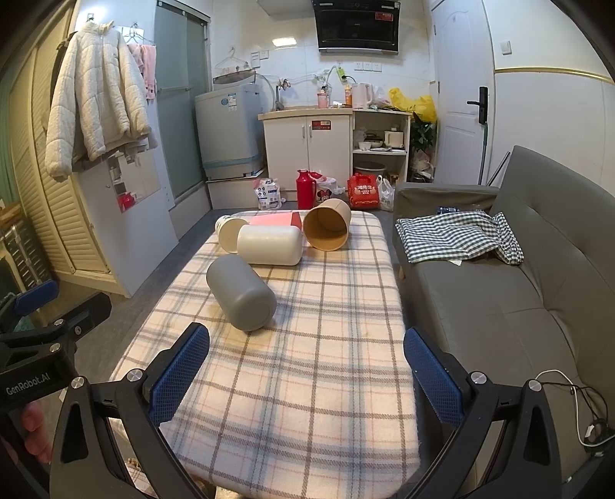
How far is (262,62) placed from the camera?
165.2 centimetres

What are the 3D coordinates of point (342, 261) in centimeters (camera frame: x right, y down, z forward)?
(6.3, 0.7, 42.5)

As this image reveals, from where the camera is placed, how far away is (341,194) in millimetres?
1884

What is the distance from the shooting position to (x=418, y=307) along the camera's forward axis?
684 millimetres

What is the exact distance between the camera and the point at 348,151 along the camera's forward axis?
174.3 cm

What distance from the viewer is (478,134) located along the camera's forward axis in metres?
1.057

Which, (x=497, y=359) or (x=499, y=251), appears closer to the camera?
(x=497, y=359)

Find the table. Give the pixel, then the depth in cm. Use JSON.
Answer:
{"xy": [307, 365], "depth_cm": 25.9}

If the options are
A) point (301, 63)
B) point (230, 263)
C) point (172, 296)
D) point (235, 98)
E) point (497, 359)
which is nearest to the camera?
point (230, 263)

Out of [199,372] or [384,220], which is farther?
[384,220]

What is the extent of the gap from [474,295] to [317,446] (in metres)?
0.639

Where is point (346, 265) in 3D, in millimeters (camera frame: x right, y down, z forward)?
(68, 14, 415)

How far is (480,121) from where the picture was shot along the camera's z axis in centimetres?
96.9

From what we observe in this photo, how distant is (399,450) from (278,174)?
78.92 inches

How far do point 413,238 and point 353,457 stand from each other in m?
0.794

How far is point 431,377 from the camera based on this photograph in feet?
0.251

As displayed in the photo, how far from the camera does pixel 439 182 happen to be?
178.7 cm

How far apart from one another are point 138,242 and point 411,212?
1493mm
